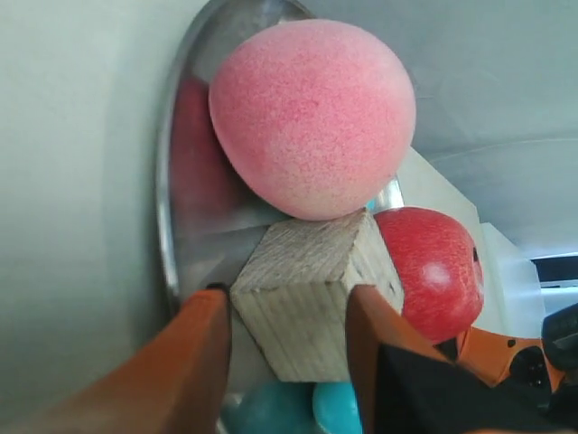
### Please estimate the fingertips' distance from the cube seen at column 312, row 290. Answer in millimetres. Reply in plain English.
The cube seen at column 312, row 290 lies roughly 32 mm from the fingertips.

